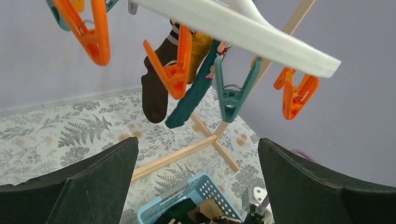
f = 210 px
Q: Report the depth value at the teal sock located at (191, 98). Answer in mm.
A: 515
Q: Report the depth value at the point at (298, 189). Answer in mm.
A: 88
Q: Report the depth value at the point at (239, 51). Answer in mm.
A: 940
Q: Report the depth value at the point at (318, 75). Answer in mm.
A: 159
